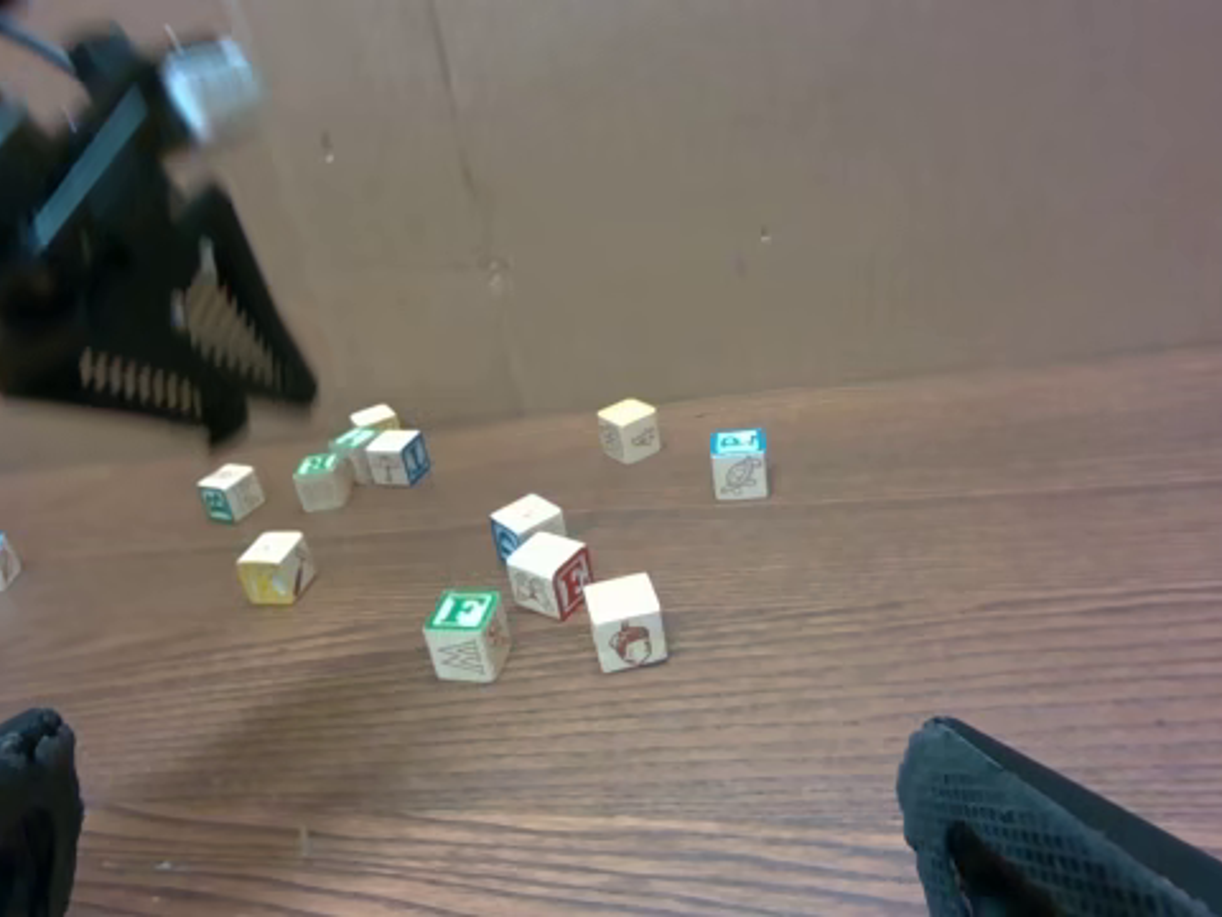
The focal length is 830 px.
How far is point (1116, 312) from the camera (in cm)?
54.0
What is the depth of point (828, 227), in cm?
55.1
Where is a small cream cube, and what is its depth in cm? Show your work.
Pixel: (276, 561)
Endpoints: (262, 533), (288, 603)
Apparent size = √((288 − 262)² + (603 − 533)²) = 75 px
Physical size ≈ 4.4 cm
Depth = focal length × physical size / apparent size = 830 × 4.4 / 75 = 48.7 cm
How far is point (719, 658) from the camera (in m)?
0.369
